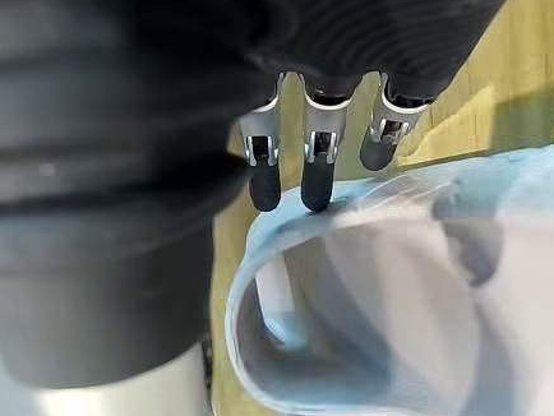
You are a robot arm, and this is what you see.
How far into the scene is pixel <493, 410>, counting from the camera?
14.4 centimeters

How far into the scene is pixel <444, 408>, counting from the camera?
15.3 centimeters

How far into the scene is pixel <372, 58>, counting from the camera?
7.3 centimeters

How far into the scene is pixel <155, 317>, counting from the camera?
5.6 centimeters

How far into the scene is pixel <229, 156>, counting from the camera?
6.1 centimeters

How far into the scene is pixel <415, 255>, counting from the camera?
15.9 centimeters

